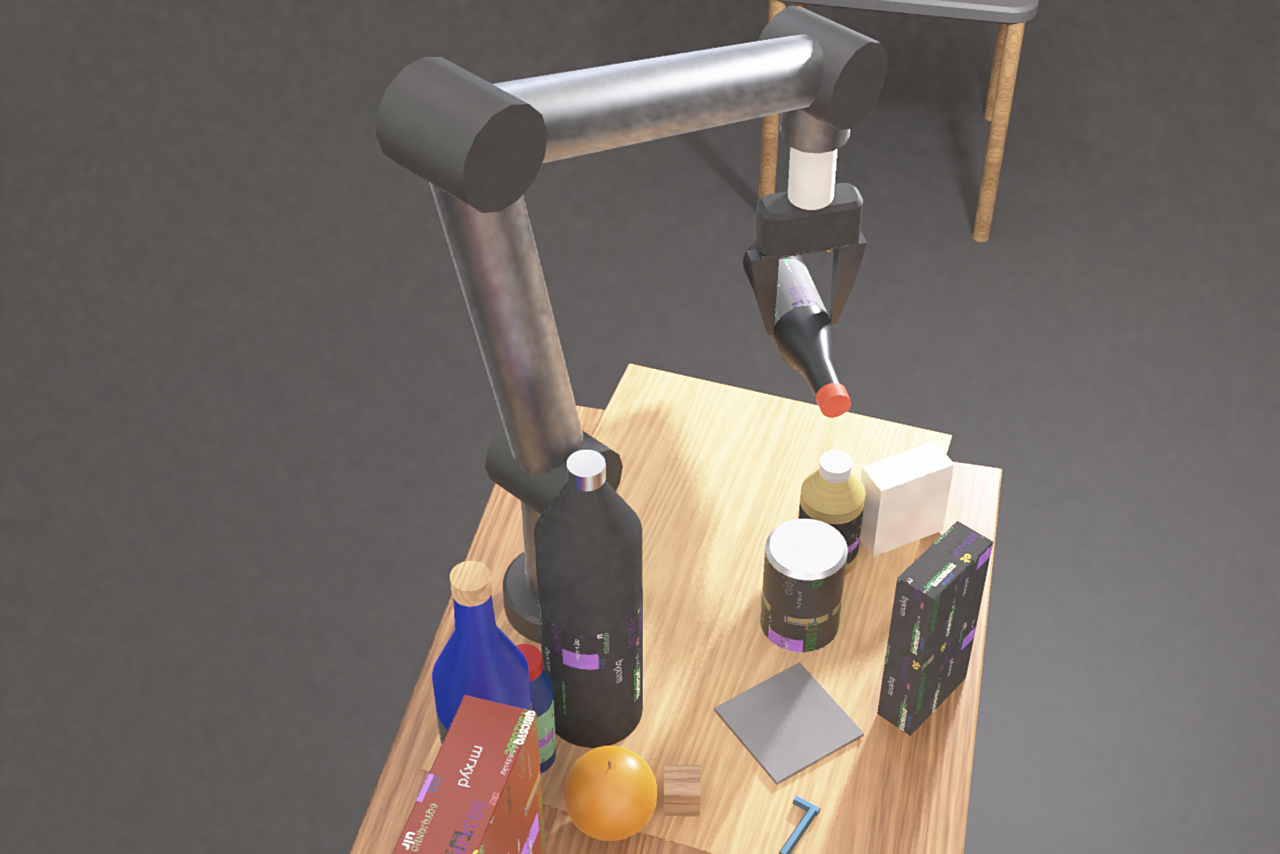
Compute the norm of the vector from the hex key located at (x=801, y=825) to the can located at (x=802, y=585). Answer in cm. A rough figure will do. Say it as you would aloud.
Twenty-one centimetres.
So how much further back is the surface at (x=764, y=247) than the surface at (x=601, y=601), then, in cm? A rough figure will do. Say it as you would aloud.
Twenty-five centimetres.
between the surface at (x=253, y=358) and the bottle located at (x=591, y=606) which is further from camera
The surface at (x=253, y=358).
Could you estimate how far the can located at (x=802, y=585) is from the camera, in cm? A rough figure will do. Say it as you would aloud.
One hundred fifty-six centimetres.
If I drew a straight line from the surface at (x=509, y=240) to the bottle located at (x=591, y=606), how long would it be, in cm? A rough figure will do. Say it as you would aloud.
Thirty-two centimetres.
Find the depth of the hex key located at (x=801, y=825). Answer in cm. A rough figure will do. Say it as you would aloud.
One hundred forty-nine centimetres.
